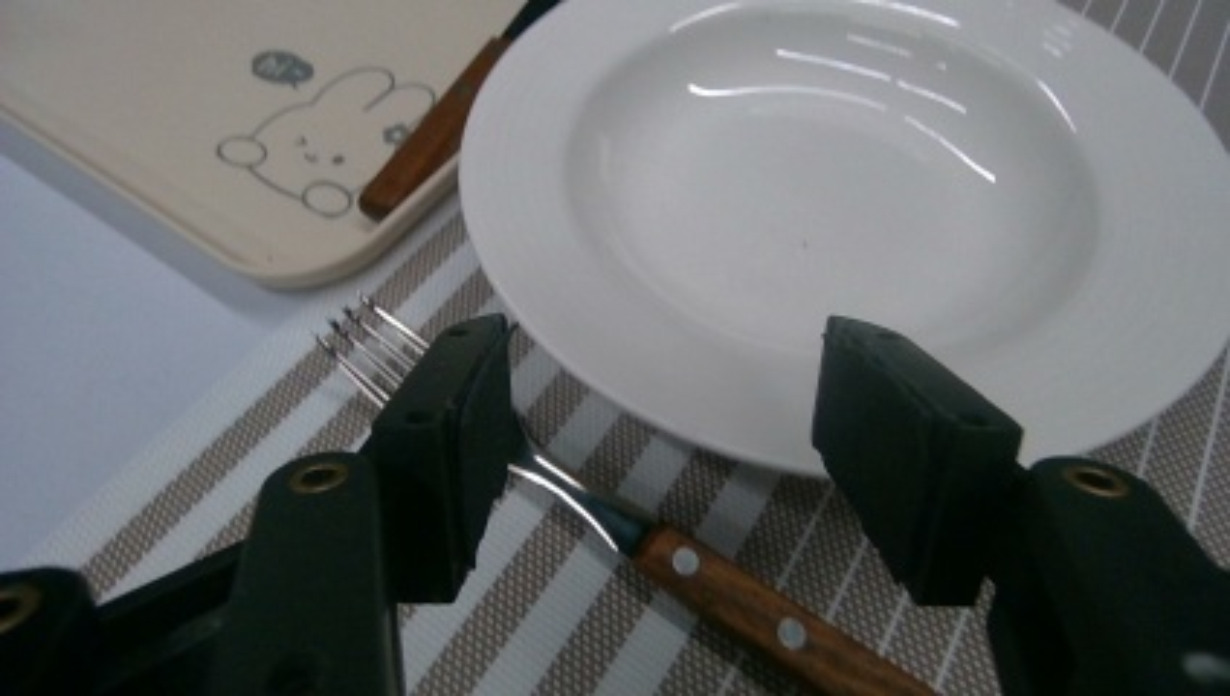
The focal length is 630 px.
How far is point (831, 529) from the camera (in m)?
0.158
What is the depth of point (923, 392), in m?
0.076
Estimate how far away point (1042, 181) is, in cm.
19.0
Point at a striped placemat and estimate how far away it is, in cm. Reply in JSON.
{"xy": [561, 624], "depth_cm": 14.8}
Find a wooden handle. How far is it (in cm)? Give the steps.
Position in the image: (822, 656)
Edge pixels: (765, 650), (795, 603)
Size in pixels = √((795 − 765)² + (650 − 603)²) = 56 px
Physical size ≈ 1.2 cm
Distance from the camera = focal length × physical size ÷ size in pixels = 630 × 1.2 ÷ 56 = 13.5 cm
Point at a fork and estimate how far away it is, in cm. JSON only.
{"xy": [372, 346], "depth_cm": 18.9}
